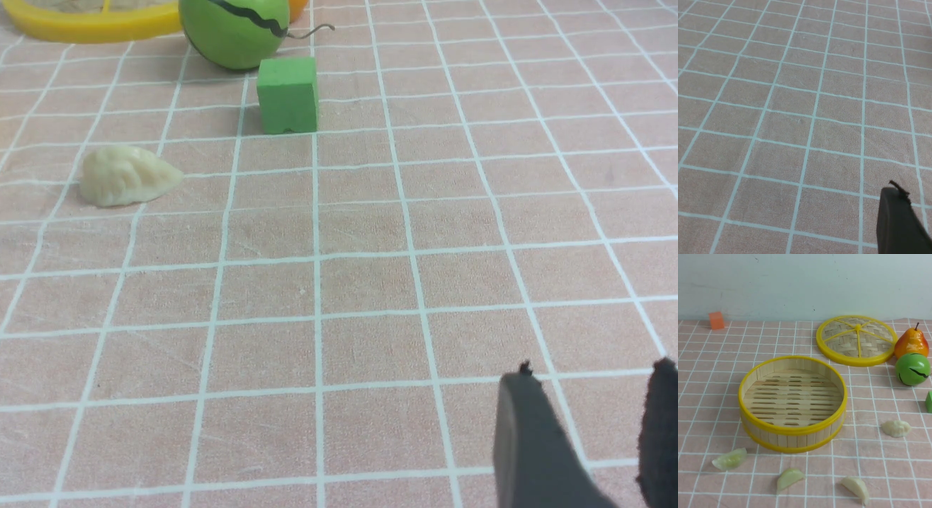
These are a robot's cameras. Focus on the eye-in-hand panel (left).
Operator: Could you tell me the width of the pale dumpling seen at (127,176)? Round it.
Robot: The physical width of the pale dumpling seen at (127,176) comes out to 3 cm.
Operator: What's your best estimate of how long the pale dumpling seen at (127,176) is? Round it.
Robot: At full length, the pale dumpling seen at (127,176) measures close to 6 cm.
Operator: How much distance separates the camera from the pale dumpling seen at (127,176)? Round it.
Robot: The distance between the lens and the pale dumpling seen at (127,176) is 36 cm.
